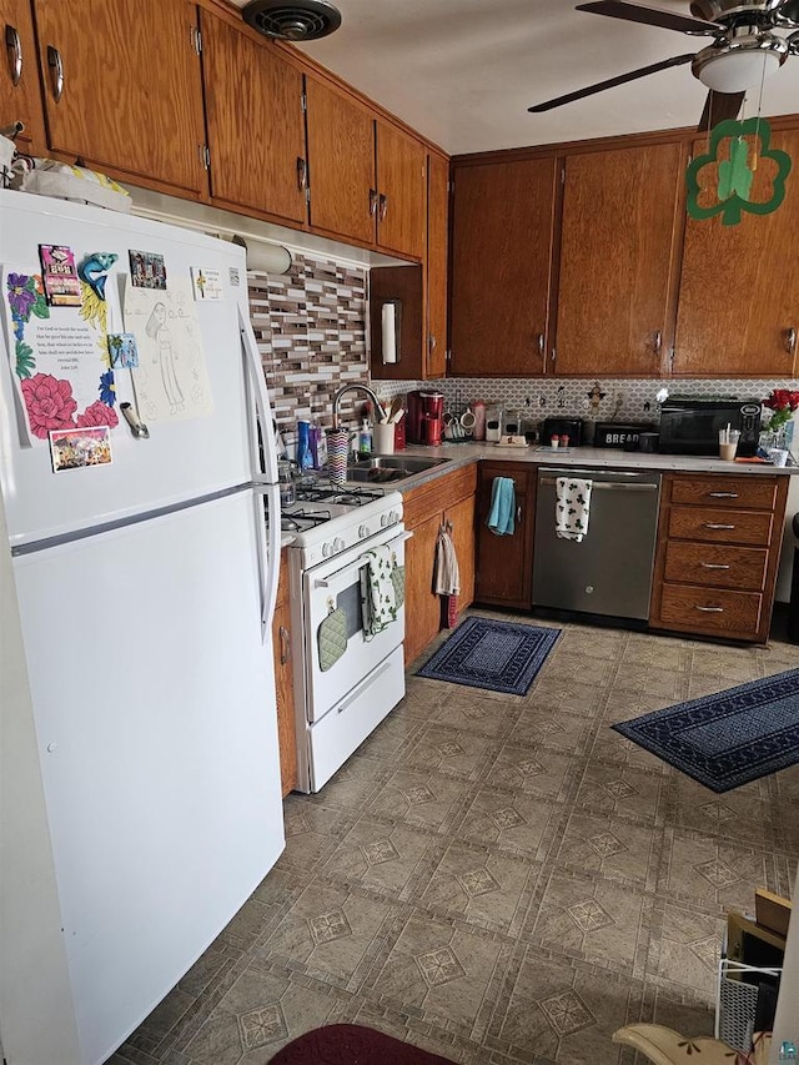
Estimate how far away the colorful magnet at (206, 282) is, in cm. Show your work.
Endpoints: (206, 268), (206, 301)
True size ≈ 7.2 cm
Size in the image = 301 − 268 = 33 px
Focal length ≈ 700 px
Distance from the camera = focal length × true size ÷ size in the image = 700 × 7.2 ÷ 33 = 152.7 cm
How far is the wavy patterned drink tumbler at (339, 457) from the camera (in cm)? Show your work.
Endpoints: (337, 428), (337, 485)
True size ≈ 24.3 cm
Size in the image = 485 − 428 = 57 px
Distance from the camera = focal length × true size ÷ size in the image = 700 × 24.3 ÷ 57 = 298.4 cm
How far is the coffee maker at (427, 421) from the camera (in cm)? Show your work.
Endpoints: (426, 389), (424, 445)
True size ≈ 33.5 cm
Size in the image = √((426 − 424)² + (445 − 389)²) = 56 px
Distance from the camera = focal length × true size ÷ size in the image = 700 × 33.5 ÷ 56 = 418.8 cm
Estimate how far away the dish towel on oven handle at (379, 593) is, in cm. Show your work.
Endpoints: (378, 546), (382, 632)
True size ≈ 31.5 cm
Size in the image = √((382 − 378)² + (632 − 546)²) = 86 px
Distance from the camera = focal length × true size ÷ size in the image = 700 × 31.5 ÷ 86 = 256.4 cm
